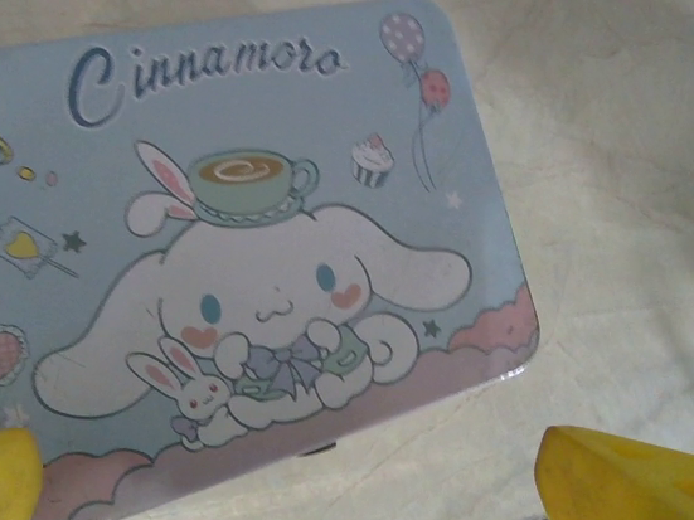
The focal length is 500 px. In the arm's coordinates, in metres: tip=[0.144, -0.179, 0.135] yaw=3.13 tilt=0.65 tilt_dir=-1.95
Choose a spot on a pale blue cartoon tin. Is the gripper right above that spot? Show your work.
Pale blue cartoon tin: pixel (204, 243)
Where the gripper would land: (244, 420)
Gap right in the image ≈ -0.012 m
Gap up in the image ≈ 0.048 m
Image right, in the arm's axes = (cos(yaw), sin(yaw)) = (cos(3.13), sin(3.13)) = (-1.000, 0.012)
Image up, in the arm's axes = (-sin(yaw), cos(yaw)) = (-0.012, -1.000)
Move = gap right * image right + gap up * image up = -0.012 * (-1.000, 0.012) + 0.048 * (-0.012, -1.000) = (0.011, -0.048) m
Goal = tip + move = (0.144, -0.179) + (0.011, -0.048) = (0.155, -0.227) m
Length of the move = sqrt(0.011^2 + (-0.048)^2) = 0.049 m
Lined up (within 0.02 m)? 0.049 >= 0.02, so no
